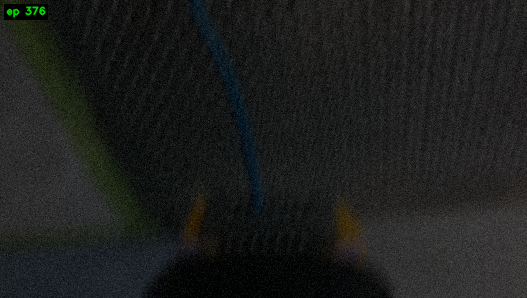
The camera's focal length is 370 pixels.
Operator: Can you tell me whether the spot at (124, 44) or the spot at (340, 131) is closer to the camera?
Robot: The spot at (124, 44)
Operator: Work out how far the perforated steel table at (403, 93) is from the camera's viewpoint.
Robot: 379 mm
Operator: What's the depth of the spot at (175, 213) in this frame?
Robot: 517 mm
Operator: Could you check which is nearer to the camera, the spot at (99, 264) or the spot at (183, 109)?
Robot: The spot at (183, 109)
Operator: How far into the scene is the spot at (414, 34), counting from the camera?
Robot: 339 mm
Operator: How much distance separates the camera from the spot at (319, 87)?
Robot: 379 mm
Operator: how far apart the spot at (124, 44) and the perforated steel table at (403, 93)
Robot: 277 mm
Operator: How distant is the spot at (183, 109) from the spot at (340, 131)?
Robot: 173 mm
